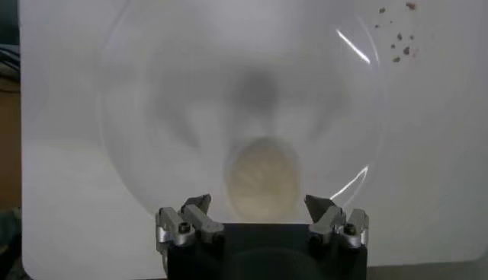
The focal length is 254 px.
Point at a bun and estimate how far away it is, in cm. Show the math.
Location: (263, 171)
Opposite edges: (225, 178), (300, 178)
Span in the image = 300 - 225 = 75 px
Physical span ≈ 9.0 cm
Depth = focal length * physical span / span in the image = 254 * 9.0 / 75 = 30.5 cm
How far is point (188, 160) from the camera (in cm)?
28.6
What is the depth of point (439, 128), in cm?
33.5
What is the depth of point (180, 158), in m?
0.284
